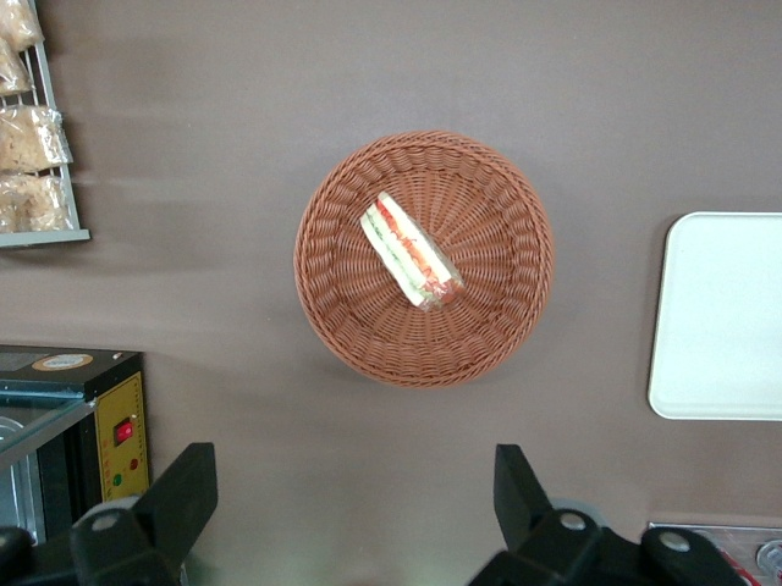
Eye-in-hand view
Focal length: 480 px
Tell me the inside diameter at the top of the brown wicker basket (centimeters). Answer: 27.4 cm.
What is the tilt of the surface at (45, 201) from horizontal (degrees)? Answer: 14°.
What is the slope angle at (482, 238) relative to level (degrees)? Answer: 1°.
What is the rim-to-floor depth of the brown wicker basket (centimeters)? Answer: 4.5 cm.
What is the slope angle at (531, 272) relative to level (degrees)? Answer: 62°.
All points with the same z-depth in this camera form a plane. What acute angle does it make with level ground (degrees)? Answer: 11°.
